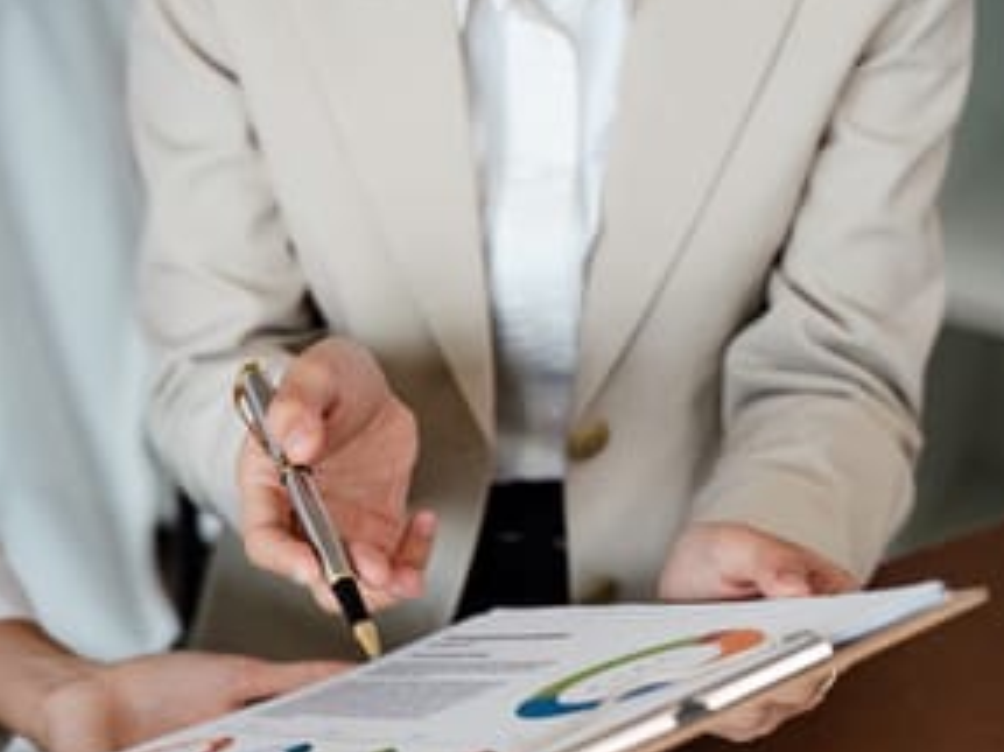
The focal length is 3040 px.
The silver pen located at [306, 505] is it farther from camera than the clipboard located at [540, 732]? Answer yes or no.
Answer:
yes
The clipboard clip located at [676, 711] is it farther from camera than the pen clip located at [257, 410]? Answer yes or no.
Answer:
no
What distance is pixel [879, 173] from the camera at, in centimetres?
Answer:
139.4 cm
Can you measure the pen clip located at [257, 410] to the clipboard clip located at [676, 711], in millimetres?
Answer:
336 mm
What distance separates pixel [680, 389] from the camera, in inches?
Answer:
57.2 in
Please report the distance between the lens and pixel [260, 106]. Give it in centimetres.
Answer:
140.0 cm
